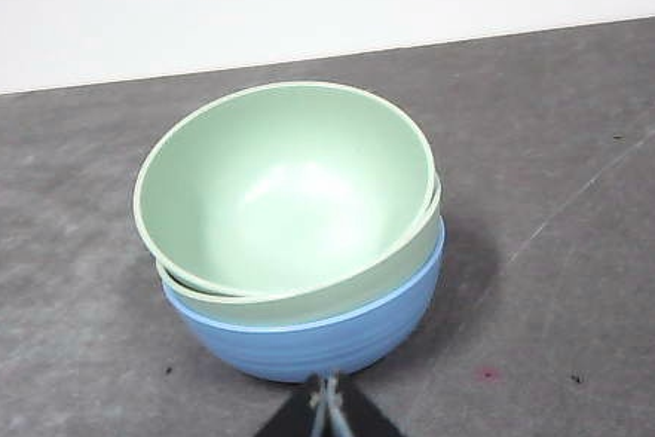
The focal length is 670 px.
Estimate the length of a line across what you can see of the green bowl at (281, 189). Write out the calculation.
Physical size ≈ 13.2 cm
Edges: (135, 188), (432, 188)
Size in pixels = 432 - 135 = 297 px
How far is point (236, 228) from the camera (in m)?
0.359
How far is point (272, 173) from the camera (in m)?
0.358
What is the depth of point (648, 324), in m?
0.313
